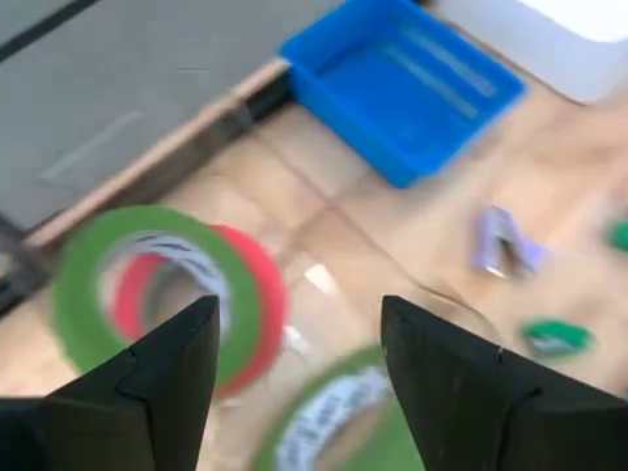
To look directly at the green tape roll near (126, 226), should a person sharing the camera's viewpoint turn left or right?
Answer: left
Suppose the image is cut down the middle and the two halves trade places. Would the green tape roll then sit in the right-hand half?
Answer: yes
